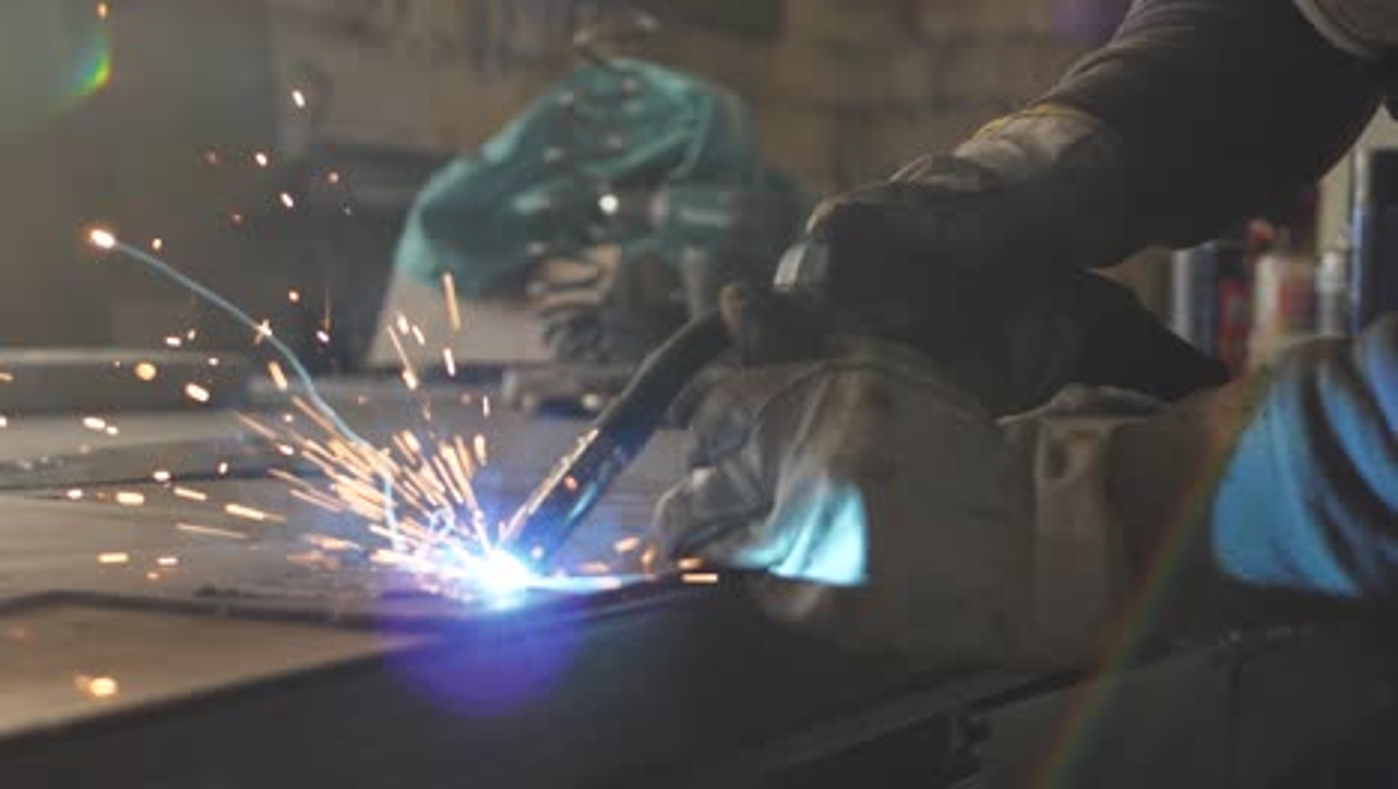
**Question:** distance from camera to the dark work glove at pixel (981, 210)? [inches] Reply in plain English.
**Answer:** From the lens, the dark work glove at pixel (981, 210) is about 43.3 inches away.

